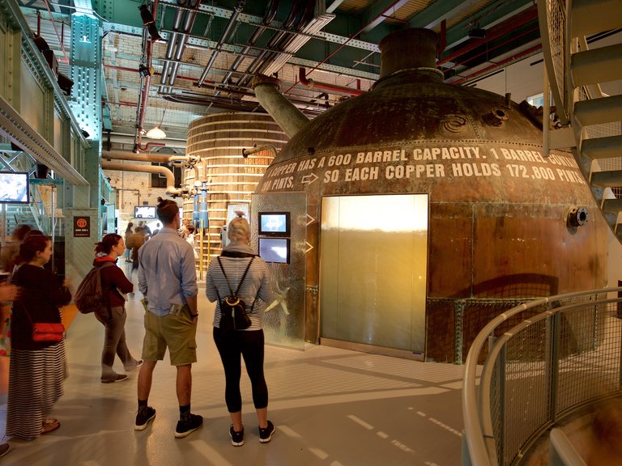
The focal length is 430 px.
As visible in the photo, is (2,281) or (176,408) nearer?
(2,281)

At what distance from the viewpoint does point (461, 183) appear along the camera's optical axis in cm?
602

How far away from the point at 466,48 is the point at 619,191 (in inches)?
184

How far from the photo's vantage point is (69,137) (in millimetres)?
7953

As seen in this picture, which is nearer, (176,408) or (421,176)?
(176,408)

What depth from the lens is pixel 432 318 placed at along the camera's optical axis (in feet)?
19.9

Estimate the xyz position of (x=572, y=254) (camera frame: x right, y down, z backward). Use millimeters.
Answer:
(3702, 305, -6302)

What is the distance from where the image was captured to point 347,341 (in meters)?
6.73

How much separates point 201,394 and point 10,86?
12.0ft

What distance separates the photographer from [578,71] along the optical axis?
13.5ft

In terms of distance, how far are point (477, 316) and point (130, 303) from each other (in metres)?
7.45

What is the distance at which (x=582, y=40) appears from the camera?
4.93 m

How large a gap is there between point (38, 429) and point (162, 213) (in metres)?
2.14

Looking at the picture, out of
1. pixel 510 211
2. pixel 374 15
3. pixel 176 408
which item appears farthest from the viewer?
pixel 374 15

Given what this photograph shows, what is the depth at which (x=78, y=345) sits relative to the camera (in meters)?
6.41

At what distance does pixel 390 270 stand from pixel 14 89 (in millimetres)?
5132

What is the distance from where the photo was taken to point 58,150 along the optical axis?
700 centimetres

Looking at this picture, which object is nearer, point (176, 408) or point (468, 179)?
point (176, 408)

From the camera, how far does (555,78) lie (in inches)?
153

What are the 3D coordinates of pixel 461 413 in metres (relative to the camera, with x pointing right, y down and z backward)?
(1.59, 1.92, -4.66)

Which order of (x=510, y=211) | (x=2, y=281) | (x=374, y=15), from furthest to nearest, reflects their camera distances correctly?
(x=374, y=15) → (x=510, y=211) → (x=2, y=281)

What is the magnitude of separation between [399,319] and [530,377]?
2814 mm

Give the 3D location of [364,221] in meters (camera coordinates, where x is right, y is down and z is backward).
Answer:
(0.81, -0.18, -6.67)
